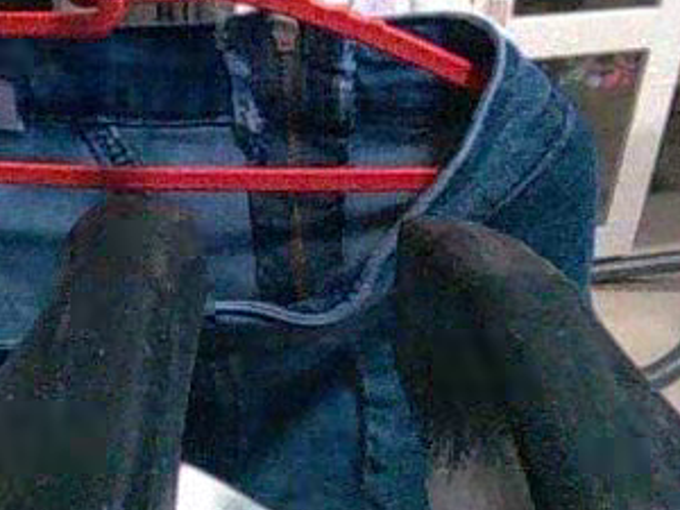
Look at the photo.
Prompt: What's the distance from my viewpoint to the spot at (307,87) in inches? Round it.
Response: I'd say 11 in.

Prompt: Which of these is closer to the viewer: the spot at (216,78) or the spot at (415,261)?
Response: The spot at (415,261), I think.

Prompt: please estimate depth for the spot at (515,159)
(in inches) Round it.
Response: Roughly 10 in from the viewpoint.

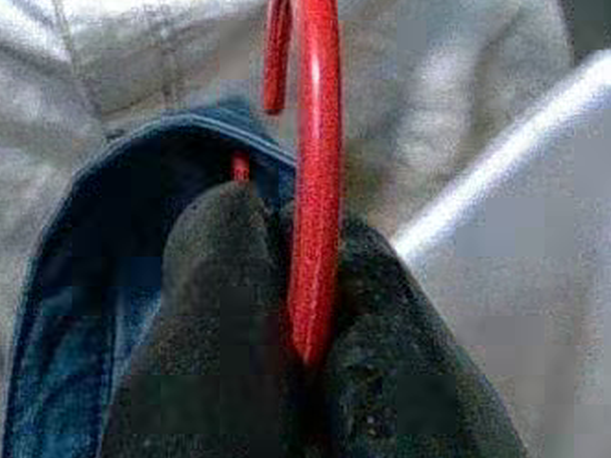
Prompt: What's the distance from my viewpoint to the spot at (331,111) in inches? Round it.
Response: I'd say 3 in.

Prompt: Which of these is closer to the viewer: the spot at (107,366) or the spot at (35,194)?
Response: The spot at (107,366), I think.

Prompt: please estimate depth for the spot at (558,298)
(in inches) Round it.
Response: Roughly 10 in from the viewpoint.

